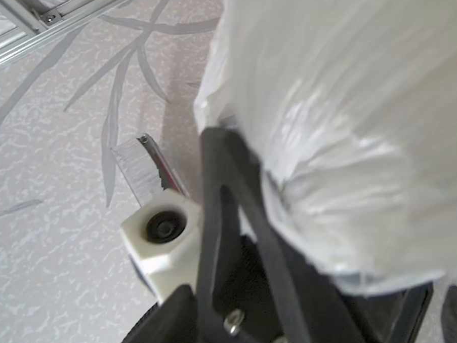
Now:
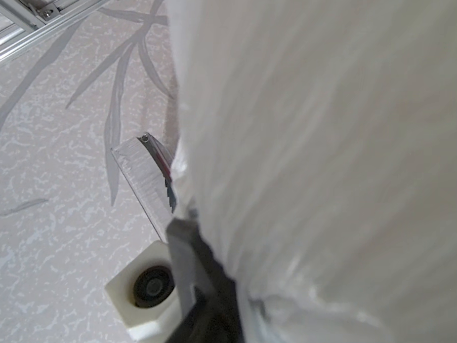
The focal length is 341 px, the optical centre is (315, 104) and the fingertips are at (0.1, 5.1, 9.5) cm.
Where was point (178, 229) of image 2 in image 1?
[213, 132]
